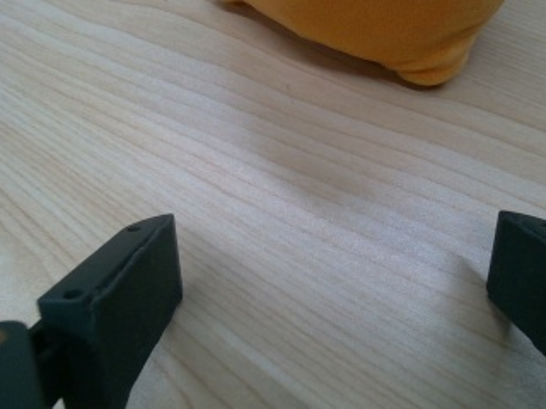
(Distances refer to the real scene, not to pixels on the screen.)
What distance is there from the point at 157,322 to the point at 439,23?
110mm

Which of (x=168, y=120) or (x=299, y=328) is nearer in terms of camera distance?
(x=299, y=328)

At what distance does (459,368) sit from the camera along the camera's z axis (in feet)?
0.29

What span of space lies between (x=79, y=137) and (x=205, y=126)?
1.72 inches

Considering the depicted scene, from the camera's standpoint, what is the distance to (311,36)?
129 mm

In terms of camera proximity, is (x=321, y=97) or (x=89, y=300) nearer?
(x=89, y=300)

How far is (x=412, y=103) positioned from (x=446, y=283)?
0.221 feet

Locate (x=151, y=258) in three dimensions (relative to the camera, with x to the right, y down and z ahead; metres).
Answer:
(-0.024, 0.010, 0.075)

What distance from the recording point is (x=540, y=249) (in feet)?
0.22

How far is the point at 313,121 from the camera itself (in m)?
0.13

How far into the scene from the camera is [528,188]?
112mm

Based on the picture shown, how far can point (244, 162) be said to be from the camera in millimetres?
124

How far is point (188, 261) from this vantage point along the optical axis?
0.11m

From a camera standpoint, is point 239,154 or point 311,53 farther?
point 311,53

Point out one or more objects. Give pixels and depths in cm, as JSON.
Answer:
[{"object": "orange plush toy", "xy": [377, 29], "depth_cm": 11.3}]

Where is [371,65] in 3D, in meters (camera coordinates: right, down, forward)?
(0.038, -0.054, 0.142)

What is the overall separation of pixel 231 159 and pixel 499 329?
0.09m

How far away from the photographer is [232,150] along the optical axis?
4.99 inches
